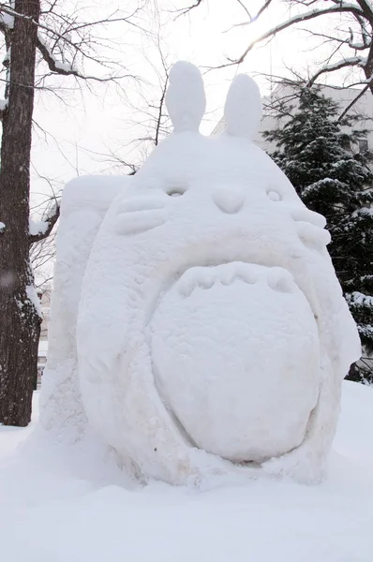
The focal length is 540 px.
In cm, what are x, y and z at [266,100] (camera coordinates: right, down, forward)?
(192, -433, 1293)

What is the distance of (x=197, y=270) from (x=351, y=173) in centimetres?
1000

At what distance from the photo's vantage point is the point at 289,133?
1243 cm

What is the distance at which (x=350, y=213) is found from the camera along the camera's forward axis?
11102 millimetres

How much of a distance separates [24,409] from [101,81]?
4508 mm

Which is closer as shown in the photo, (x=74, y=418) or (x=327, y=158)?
(x=74, y=418)

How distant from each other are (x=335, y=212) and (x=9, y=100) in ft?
24.4

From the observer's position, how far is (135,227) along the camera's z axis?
226cm

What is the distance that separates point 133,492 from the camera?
195cm

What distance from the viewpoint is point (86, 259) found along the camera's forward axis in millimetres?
2963

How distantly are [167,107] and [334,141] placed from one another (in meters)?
10.1

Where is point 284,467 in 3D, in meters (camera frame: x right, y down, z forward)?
(0.36, 0.68, 1.97)

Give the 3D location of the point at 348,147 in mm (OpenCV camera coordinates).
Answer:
(3731, -3082, 12422)

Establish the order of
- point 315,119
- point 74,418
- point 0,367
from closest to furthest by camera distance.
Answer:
point 74,418 < point 0,367 < point 315,119

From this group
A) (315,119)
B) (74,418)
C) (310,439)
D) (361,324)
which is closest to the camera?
(310,439)

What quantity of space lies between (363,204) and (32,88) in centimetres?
762

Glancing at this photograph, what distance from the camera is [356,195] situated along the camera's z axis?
444 inches

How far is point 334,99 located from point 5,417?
13.2 m

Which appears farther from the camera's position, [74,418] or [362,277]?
[362,277]

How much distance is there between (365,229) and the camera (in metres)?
11.0

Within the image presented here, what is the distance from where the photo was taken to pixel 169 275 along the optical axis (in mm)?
2211

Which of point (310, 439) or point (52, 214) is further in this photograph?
point (52, 214)

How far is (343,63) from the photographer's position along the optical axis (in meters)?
9.34
